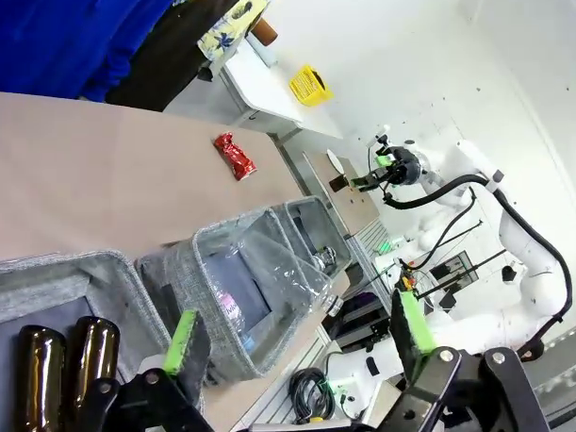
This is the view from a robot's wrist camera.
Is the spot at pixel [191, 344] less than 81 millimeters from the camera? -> No
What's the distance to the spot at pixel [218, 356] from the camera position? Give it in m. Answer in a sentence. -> The spot at pixel [218, 356] sits 0.421 meters from the camera.
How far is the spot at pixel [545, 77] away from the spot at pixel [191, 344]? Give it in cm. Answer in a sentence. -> The Euclidean distance from the spot at pixel [545, 77] to the spot at pixel [191, 344] measures 371.5 centimeters.
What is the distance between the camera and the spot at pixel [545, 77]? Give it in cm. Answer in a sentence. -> From the viewpoint of this photo, the spot at pixel [545, 77] is 244.4 centimeters away.
